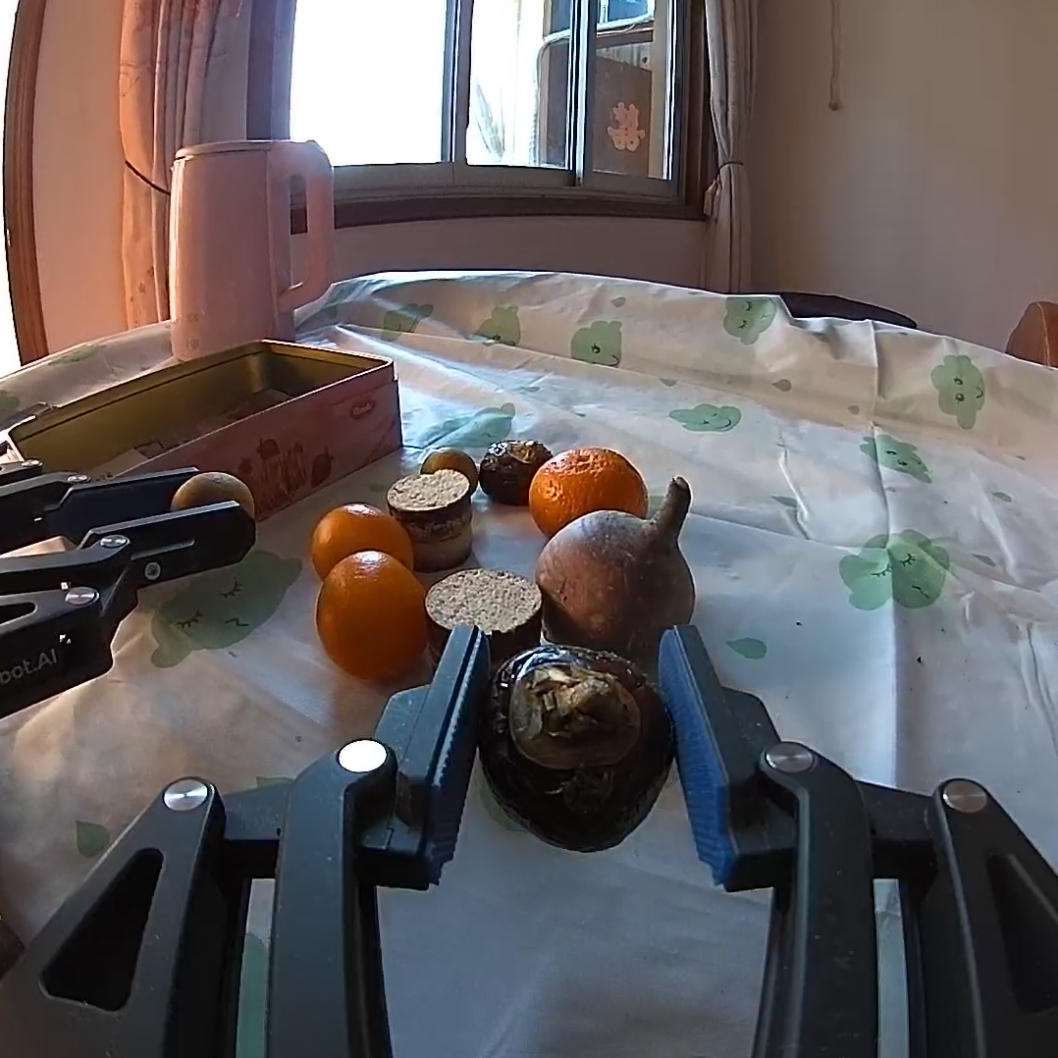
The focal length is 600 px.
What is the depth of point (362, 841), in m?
0.064
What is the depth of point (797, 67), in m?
1.996
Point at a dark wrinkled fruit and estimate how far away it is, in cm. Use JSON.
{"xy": [575, 742], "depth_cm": 9.3}
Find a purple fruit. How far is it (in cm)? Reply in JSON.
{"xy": [612, 585], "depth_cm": 16.1}
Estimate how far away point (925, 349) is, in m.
0.397
